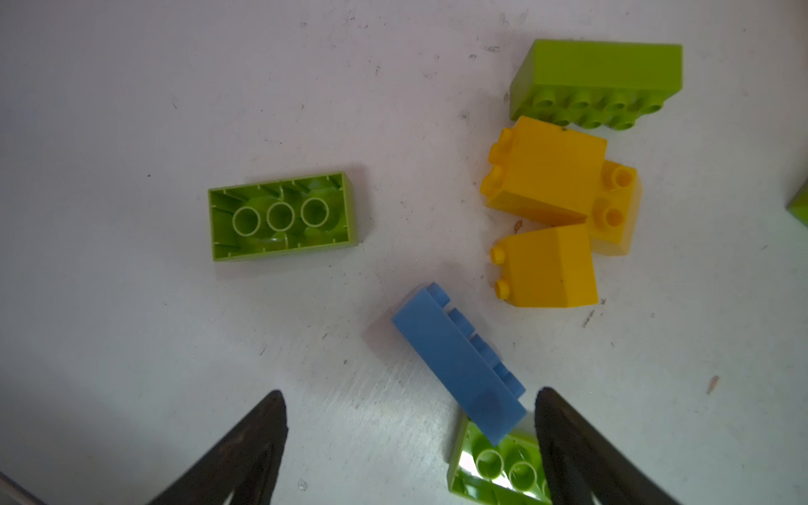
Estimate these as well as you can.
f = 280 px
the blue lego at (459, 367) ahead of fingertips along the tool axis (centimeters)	2.3
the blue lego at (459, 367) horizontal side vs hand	right
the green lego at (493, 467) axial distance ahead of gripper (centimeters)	1.4
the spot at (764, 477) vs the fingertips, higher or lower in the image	lower
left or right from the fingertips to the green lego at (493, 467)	right
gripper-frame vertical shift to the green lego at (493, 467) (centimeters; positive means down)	6.0
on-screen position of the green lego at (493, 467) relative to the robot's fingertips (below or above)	below
